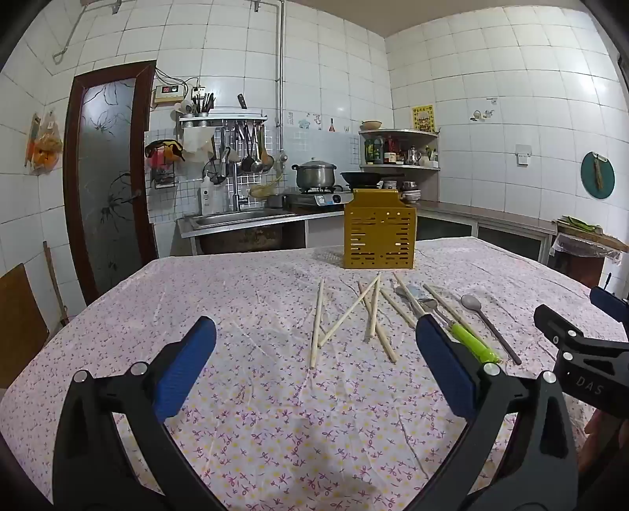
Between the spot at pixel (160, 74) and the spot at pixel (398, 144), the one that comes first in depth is the spot at pixel (160, 74).
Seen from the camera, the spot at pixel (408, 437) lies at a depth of 0.135 m.
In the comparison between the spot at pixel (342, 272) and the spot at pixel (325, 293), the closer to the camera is the spot at pixel (325, 293).
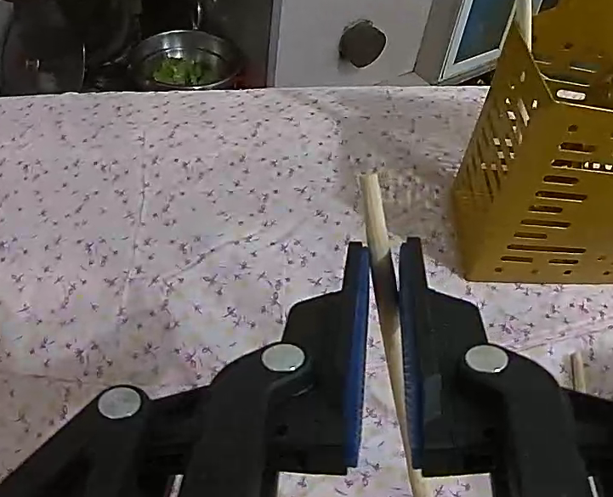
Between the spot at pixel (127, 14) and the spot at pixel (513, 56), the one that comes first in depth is the spot at pixel (513, 56).
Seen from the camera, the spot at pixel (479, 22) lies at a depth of 1.347 m.
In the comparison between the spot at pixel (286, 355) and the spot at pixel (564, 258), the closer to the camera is the spot at pixel (286, 355).
